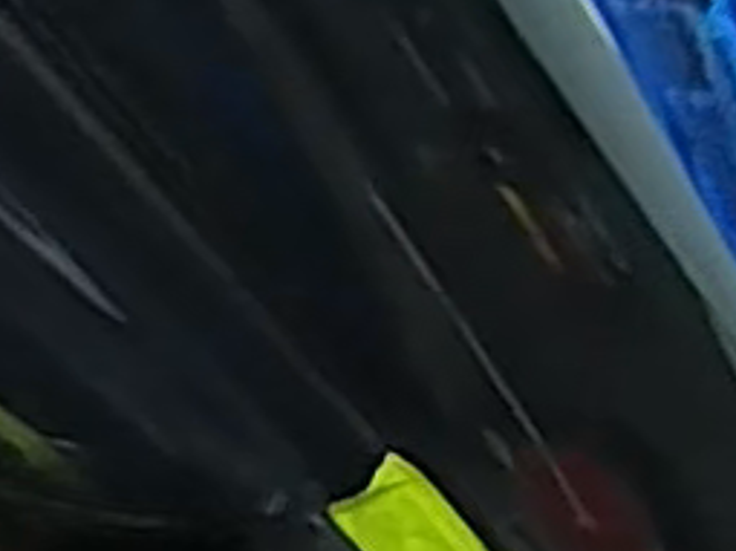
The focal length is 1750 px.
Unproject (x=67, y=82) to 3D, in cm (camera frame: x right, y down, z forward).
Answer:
(-4.6, -3.0, 27.1)

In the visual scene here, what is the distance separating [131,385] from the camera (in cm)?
29.4

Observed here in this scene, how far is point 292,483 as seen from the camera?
30.7 cm

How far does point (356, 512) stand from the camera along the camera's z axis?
324 millimetres

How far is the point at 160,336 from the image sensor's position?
289 millimetres

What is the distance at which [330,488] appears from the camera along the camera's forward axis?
0.316 metres

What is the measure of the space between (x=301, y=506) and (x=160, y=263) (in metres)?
0.056

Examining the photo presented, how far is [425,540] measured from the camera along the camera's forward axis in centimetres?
33.5

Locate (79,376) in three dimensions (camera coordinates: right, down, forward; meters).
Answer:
(-0.049, 0.017, 0.297)

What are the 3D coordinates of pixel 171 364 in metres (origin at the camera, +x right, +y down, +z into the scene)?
(-0.033, 0.015, 0.290)

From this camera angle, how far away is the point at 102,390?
0.296 meters

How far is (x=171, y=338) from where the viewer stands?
0.288 m

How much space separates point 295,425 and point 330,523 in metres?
0.028

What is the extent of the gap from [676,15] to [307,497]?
0.279 m

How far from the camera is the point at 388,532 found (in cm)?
33.1
